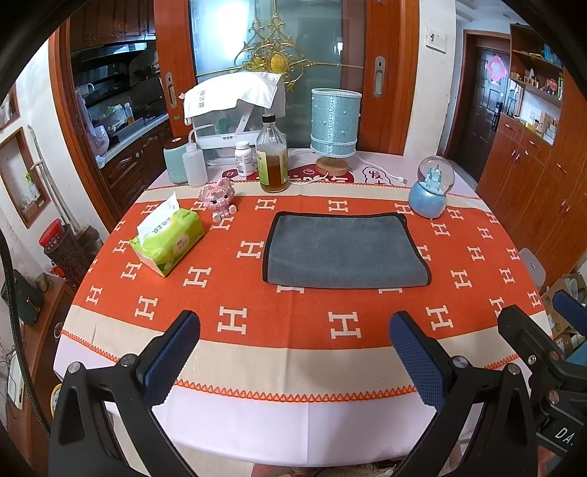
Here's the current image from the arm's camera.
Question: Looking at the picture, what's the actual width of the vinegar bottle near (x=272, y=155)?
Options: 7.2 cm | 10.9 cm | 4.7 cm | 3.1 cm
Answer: 7.2 cm

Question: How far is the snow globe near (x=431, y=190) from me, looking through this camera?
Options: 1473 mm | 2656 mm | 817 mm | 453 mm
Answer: 453 mm

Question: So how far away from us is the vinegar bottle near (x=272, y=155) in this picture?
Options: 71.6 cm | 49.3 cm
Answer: 49.3 cm

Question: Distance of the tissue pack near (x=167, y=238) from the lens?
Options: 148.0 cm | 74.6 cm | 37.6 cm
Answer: 37.6 cm

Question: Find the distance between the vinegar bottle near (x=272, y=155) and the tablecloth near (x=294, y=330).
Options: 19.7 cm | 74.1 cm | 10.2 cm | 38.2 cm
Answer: 38.2 cm

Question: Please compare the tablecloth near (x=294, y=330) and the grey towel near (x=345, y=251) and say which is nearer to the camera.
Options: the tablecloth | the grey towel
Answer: the tablecloth

